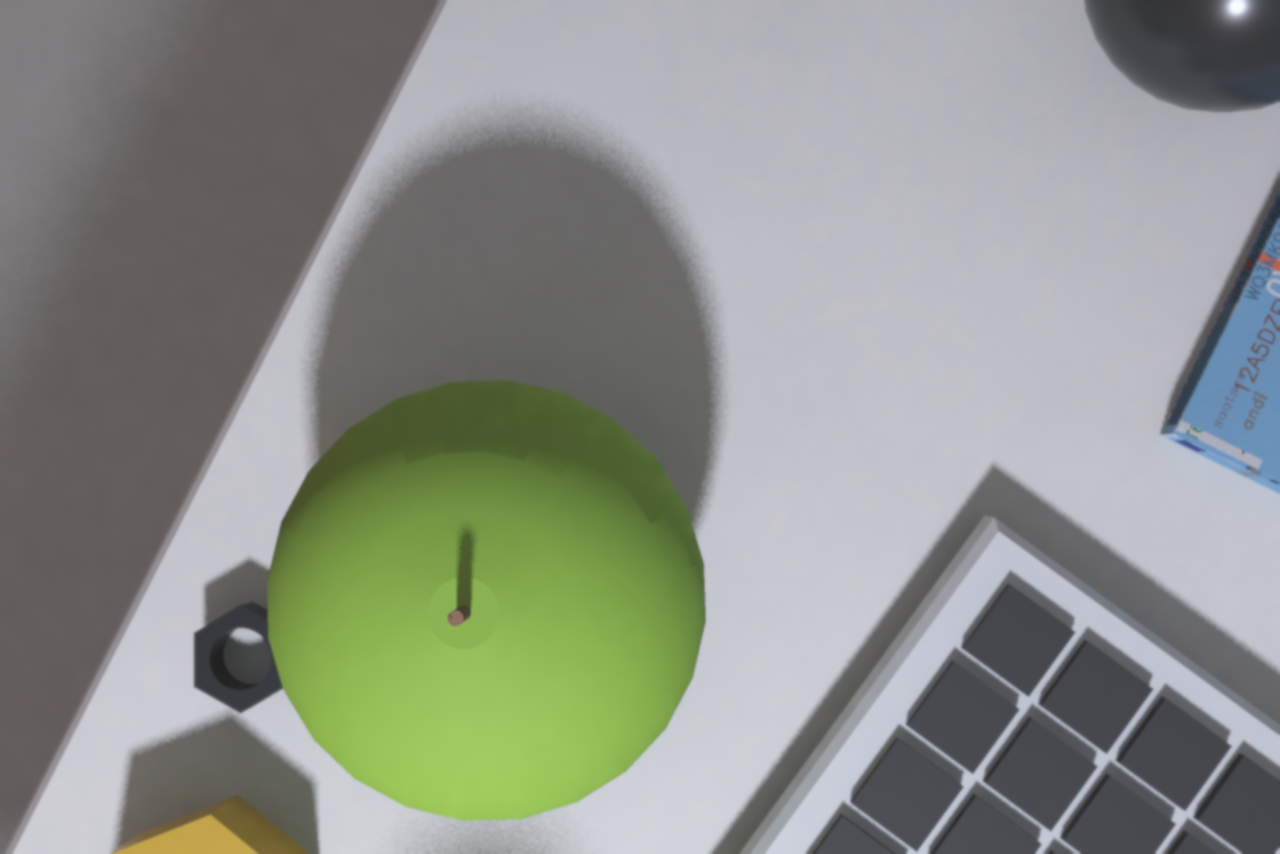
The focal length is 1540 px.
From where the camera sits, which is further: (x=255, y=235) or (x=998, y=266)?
(x=255, y=235)

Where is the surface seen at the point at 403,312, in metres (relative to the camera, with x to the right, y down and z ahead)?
(-0.050, -0.024, 0.329)

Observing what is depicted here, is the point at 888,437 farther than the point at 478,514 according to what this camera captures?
Yes

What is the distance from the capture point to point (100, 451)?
1097mm

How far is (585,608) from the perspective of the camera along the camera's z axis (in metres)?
0.26

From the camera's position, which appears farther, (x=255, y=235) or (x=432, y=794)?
(x=255, y=235)

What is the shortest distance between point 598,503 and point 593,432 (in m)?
0.02

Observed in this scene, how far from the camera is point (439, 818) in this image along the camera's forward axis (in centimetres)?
32.5

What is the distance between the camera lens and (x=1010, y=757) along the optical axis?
30.7 cm

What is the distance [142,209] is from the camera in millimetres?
1104

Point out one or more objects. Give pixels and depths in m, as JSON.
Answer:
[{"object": "nut", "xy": [214, 664], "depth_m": 0.320}]

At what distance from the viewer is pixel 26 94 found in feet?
3.64

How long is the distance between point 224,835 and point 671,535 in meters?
0.11

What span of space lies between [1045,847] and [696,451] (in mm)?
107

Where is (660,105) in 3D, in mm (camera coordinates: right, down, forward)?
(4, -69, 330)

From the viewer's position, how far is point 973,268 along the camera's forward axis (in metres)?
0.33

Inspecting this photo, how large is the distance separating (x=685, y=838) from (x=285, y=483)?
0.11m

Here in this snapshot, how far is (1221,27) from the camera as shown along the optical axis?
0.28 meters
